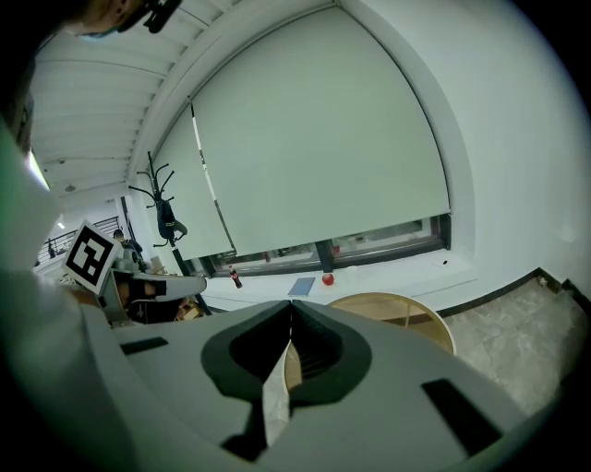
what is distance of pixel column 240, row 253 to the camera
126.8 centimetres.
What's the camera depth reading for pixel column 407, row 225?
100.2 centimetres.
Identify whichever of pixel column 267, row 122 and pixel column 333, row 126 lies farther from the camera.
Pixel column 267, row 122.
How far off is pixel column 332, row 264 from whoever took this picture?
105.5 centimetres.
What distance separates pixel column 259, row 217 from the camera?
106.3 centimetres.
